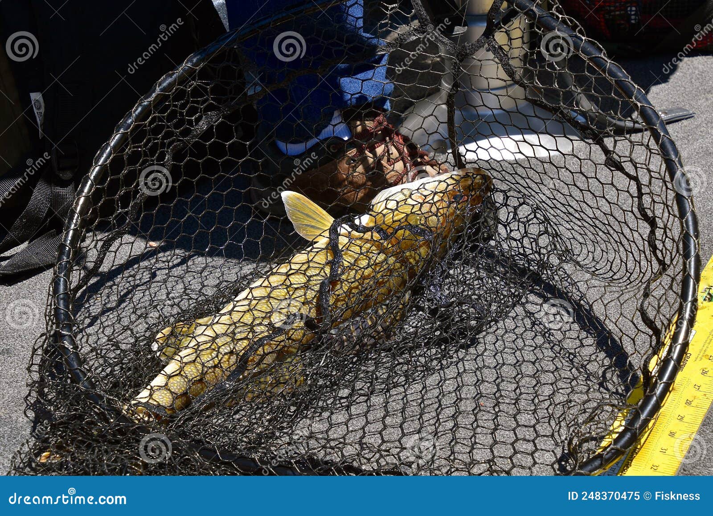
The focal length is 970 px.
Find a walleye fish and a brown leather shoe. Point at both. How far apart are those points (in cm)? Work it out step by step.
Walleye fish: at (312, 291), depth ≈ 104.3 cm
Brown leather shoe: at (344, 167), depth ≈ 123.2 cm
Gap in the image plane ≈ 15.5 cm
Depth gap = 123.2 − 104.3 = 18.9 cm
Total distance = √(gap in the image plane² + depth gap²) = √(15.5² + 18.9²) = 24.4 cm
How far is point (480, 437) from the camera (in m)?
1.020
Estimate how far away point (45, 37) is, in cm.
119.6
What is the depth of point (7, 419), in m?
1.058
